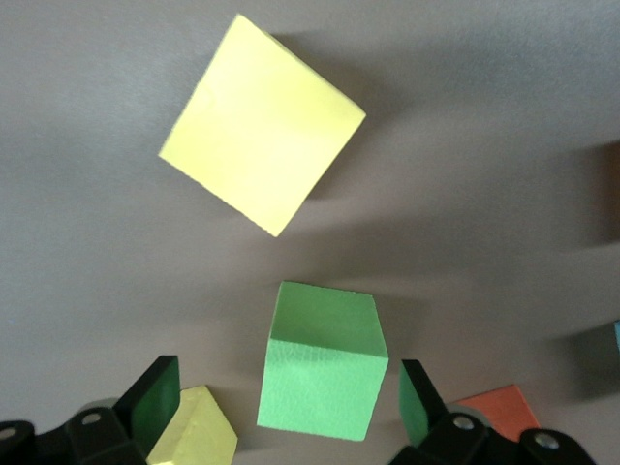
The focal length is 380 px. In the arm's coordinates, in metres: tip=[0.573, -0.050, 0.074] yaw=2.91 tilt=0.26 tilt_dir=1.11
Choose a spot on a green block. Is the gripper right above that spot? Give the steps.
Green block: at (322, 361)
Going straight down, the gripper lands at: (295, 343)
Gap right in the picture: about 0.013 m
Gap up in the picture: about -0.008 m
Picture right, in the arm's axes = (cos(yaw), sin(yaw)) = (cos(2.91), sin(2.91)) = (-0.973, 0.230)
Picture up, in the arm's axes = (-sin(yaw), cos(yaw)) = (-0.230, -0.973)
Move = gap right * picture right + gap up * picture up = 0.013 * (-0.973, 0.230) + (-0.008) * (-0.230, -0.973) = (-0.011, 0.011) m
New position = tip + move = (0.573, -0.050) + (-0.011, 0.011) = (0.562, -0.039) m
Distance to move = sqrt((-0.011)^2 + 0.011^2) = 0.016 m
Lined up (within 0.02 m)? 0.016 < 0.02, so yes
